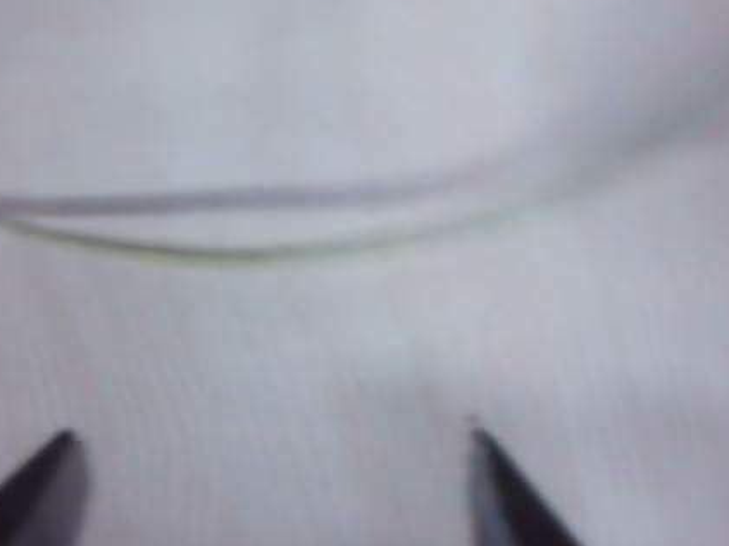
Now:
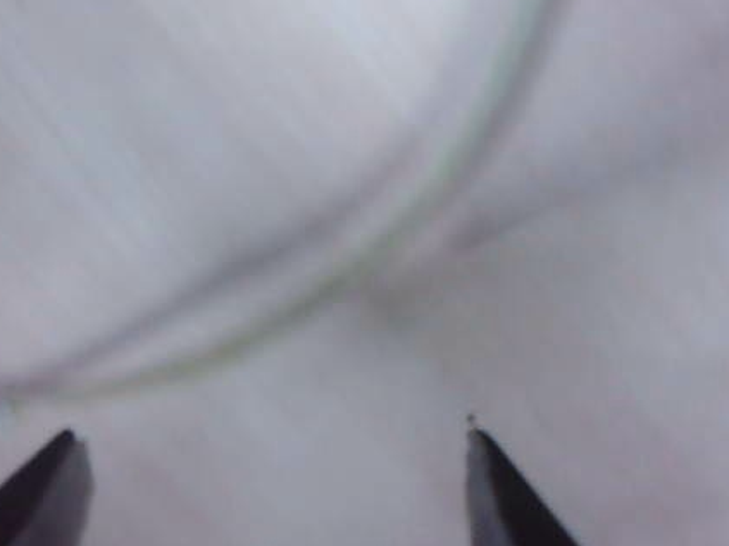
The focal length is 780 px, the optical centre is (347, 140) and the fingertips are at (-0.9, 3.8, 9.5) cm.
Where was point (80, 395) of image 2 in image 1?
[36, 234]
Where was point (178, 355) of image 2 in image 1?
[168, 242]
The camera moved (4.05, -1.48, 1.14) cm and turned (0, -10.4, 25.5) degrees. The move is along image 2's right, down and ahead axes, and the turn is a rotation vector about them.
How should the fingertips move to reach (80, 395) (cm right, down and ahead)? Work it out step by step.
Match in image 1: (36, 234)
Lens distortion: small
Without the rotation = (36, 234) rotated by (0, 10.4, -25.5) degrees = (252, 318)
Shift in x = 252 - 80 = 172 px
Pixels from centre = 252 - 347 = -95 px
Depth = (focal length · move right - pixels from centre · move ahead) / shift = (780 · 4.05 - (-95) · 1.14) / 172 = (3159 - (-108.3)) / 172 = 3267.3 / 172 = 19.0 cm
Right of the camera = (x - centre x) · depth / focal length = (80 - 347) · 19.0 / 780 = -6.5 cm
Down from the camera = (y - centre y) · depth / focal length = (395 - 140) · 19.0 / 780 = 6.2 cm
Offset = (right, down, depth) - fingertips = (-6.5, 6.2, 19.0) - (-0.9, 3.8, 9.5) = (-5.6, 2.4, 9.5) cm
Between the fingers? no
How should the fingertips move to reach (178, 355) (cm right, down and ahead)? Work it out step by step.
Match in image 1: (168, 242)
Lens distortion: small
Without the rotation = (168, 242) rotated by (0, 10.4, -25.5) degrees = (368, 275)
Shift in x = 368 - 178 = 190 px
Pixels from centre = 368 - 347 = 21 px
Depth = (focal length · move right - pixels from centre · move ahead) / shift = (780 · 4.05 - 21 · 1.14) / 190 = (3159 - 23.94) / 190 = 3135.06 / 190 = 16.5 cm
Right of the camera = (x - centre x) · depth / focal length = (178 - 347) · 16.5 / 780 = -3.6 cm
Down from the camera = (y - centre y) · depth / focal length = (355 - 140) · 16.5 / 780 = 4.5 cm
Offset = (right, down, depth) - fingertips = (-3.6, 4.5, 16.5) - (-0.9, 3.8, 9.5) = (-2.7, 0.7, 7.0) cm
Between the fingers? no
